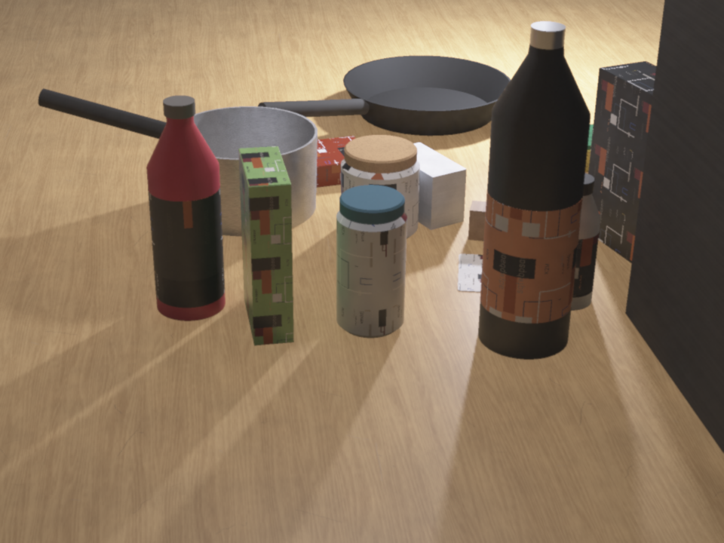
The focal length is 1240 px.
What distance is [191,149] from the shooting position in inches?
45.96

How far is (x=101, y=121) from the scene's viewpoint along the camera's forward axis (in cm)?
146.1

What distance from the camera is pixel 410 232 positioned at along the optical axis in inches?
55.00

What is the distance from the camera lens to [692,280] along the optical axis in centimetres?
108.8

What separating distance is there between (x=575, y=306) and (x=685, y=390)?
17.5 centimetres

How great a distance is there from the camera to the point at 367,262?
1.165 metres

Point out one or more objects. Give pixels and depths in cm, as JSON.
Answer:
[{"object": "jar", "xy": [371, 261], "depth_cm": 116.4}]

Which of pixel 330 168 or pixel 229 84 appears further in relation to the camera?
pixel 229 84

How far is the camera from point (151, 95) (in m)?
1.823

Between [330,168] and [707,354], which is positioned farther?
[330,168]

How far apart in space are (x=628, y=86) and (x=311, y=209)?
0.391m

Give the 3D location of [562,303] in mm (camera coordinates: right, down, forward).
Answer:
(188, 30, 1162)

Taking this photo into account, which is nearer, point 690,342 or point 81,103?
point 690,342

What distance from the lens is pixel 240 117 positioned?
4.966 ft

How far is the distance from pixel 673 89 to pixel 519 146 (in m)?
0.150

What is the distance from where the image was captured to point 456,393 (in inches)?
44.28

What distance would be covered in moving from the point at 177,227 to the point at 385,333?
225 millimetres

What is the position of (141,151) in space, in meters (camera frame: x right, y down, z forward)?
(-0.290, -0.157, 1.628)
